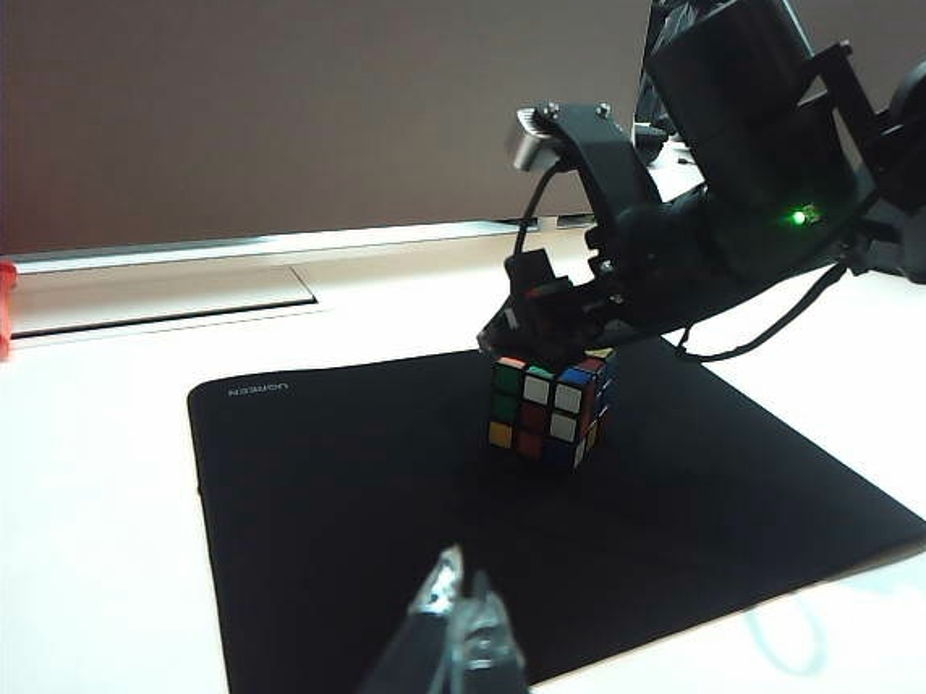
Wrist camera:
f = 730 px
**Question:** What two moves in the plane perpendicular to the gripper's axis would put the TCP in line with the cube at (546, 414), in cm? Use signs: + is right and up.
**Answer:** [1.6, -17.2]

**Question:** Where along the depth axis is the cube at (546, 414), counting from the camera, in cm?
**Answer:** 41.0

